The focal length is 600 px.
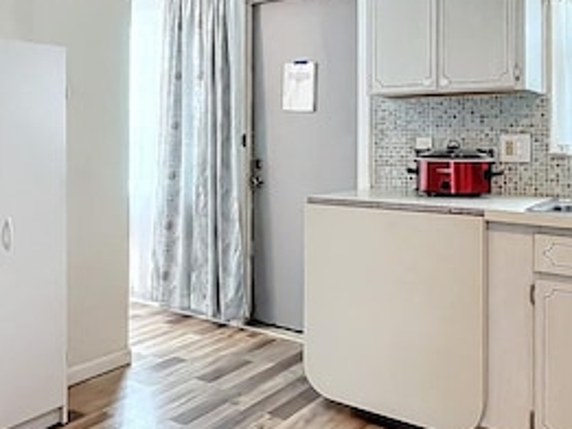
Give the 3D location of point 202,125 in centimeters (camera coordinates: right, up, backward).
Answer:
(-56, 61, -394)

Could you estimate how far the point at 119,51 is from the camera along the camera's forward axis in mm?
3155

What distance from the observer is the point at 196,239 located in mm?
4062

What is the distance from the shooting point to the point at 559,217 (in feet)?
7.08

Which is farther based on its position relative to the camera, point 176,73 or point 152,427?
point 176,73

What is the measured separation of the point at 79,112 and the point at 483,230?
6.68ft

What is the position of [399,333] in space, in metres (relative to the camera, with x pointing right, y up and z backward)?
(0.47, -0.48, -2.55)

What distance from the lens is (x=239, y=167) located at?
3840mm

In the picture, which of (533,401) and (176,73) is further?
(176,73)

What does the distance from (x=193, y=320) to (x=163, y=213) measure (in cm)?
78

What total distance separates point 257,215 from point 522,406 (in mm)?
2105

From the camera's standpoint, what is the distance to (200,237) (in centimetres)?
404

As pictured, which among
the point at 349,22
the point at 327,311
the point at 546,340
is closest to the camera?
the point at 546,340

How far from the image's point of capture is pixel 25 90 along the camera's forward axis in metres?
2.39

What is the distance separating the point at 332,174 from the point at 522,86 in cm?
134

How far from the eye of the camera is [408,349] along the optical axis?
2537 mm

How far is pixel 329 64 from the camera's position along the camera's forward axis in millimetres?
3576

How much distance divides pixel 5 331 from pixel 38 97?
37.6 inches

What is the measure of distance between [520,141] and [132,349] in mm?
2428

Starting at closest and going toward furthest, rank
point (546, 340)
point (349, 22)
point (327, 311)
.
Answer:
point (546, 340) < point (327, 311) < point (349, 22)

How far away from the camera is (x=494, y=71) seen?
2.63 m

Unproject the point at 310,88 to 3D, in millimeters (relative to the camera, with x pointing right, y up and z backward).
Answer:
(147, 797, -3655)

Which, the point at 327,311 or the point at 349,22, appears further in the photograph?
the point at 349,22
